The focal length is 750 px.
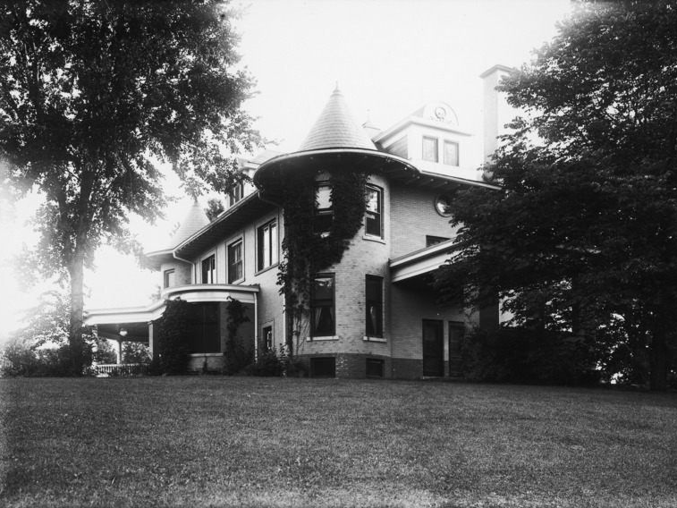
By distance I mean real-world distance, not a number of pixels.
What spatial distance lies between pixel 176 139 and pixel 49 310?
279 inches

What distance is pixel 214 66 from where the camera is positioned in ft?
85.6

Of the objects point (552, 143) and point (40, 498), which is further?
point (552, 143)

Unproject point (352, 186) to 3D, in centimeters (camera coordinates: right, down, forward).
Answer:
(47, -221, 2468)

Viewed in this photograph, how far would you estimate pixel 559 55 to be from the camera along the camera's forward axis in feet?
70.6

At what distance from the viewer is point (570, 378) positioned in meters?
21.9

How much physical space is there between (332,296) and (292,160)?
182 inches

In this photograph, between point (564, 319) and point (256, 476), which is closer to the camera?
point (256, 476)

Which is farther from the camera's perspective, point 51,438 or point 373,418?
point 373,418

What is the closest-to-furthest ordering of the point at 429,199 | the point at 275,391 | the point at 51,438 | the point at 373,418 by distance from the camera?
the point at 51,438
the point at 373,418
the point at 275,391
the point at 429,199

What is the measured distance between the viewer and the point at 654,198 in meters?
17.2

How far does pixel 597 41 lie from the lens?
2063cm

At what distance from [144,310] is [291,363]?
47.9 ft

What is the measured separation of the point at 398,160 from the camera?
24501mm

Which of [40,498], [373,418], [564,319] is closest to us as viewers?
[40,498]

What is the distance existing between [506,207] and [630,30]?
18.7ft

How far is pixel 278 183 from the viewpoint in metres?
25.6

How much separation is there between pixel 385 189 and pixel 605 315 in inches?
379

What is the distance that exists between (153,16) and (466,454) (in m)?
18.7

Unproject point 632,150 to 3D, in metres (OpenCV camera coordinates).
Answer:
(7.79, -2.73, 19.89)

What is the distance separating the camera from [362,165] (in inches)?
976

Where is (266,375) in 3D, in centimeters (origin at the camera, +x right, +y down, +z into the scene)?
(-233, 390, 2428)

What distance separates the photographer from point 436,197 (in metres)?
27.5
